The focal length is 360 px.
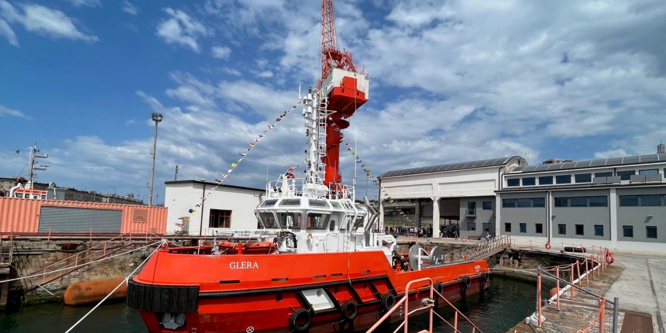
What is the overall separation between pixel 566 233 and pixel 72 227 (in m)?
28.6

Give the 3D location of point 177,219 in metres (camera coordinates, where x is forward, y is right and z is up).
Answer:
(19.62, -8.48, -2.89)

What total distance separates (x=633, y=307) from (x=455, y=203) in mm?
26109

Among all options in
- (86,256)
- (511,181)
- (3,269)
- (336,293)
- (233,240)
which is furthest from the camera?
(511,181)

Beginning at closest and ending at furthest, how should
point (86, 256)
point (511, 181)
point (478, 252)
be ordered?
point (86, 256), point (478, 252), point (511, 181)

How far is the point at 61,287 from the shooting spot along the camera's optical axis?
12000 mm

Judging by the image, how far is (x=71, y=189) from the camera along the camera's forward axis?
1298 inches

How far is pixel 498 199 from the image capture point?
90.6 feet

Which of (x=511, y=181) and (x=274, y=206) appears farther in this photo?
(x=511, y=181)

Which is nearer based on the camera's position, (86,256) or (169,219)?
(86,256)

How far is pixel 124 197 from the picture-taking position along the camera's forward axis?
50.3m

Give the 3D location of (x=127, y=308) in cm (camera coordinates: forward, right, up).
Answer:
(1139, -653, -453)

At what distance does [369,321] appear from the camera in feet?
30.8

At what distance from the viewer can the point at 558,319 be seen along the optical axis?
6.40 metres

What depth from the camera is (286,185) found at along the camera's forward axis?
1071 cm

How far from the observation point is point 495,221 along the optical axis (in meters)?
28.2

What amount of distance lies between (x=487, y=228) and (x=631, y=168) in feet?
32.5

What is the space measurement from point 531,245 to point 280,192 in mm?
20535

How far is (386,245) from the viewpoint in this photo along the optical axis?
12528 millimetres

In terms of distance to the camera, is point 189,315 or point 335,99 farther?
point 335,99

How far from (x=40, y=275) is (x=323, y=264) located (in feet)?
32.5

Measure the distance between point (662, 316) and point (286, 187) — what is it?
8.80m

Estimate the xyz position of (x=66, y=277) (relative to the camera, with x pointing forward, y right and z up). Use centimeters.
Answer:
(1222, -911, -378)
